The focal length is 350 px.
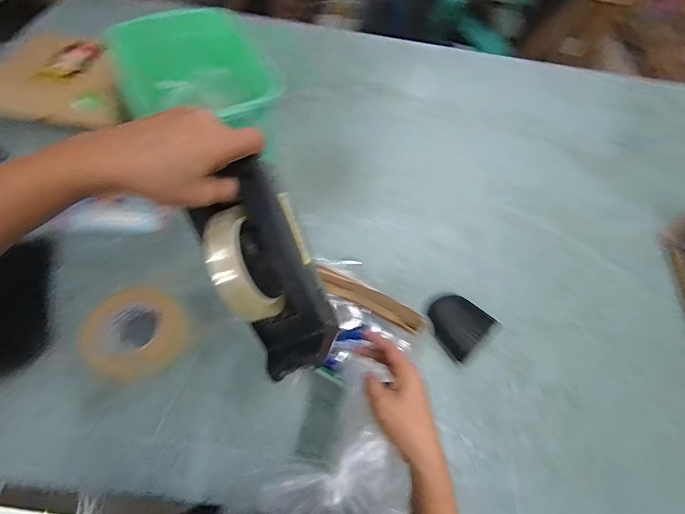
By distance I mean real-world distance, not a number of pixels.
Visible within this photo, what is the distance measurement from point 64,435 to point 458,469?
56.2cm

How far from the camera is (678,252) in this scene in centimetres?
70.5

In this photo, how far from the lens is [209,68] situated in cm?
81.4

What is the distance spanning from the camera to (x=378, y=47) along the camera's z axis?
3.593ft

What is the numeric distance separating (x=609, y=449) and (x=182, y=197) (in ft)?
2.20

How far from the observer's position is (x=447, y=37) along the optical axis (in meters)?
2.39

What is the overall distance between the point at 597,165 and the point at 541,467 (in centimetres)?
90.9

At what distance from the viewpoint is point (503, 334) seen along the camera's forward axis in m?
0.59

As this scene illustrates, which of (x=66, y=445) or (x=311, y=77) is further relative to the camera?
(x=311, y=77)

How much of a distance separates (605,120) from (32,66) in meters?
1.56

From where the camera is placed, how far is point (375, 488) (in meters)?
0.33

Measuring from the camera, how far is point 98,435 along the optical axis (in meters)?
0.49

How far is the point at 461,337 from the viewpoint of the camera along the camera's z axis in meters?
0.59

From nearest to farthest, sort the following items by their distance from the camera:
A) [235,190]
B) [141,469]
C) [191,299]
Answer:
1. [235,190]
2. [141,469]
3. [191,299]

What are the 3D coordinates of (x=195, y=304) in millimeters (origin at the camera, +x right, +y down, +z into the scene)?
(-244, 79, 576)

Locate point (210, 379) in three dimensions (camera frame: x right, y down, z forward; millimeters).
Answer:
(-203, 189, 537)

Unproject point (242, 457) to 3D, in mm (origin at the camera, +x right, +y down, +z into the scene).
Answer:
(-140, 280, 486)

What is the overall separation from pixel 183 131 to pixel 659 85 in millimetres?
1396

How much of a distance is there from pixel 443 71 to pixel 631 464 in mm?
1123

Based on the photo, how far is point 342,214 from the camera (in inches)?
28.30

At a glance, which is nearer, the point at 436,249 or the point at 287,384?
the point at 287,384

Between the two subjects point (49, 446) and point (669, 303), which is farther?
point (669, 303)

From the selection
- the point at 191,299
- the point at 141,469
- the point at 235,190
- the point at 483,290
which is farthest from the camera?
the point at 483,290
